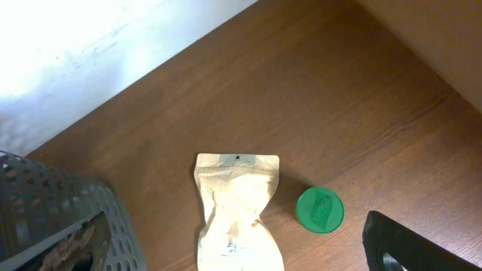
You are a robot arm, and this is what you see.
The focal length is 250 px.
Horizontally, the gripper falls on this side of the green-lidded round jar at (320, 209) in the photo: left
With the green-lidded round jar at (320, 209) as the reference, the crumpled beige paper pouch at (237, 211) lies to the left in the picture.
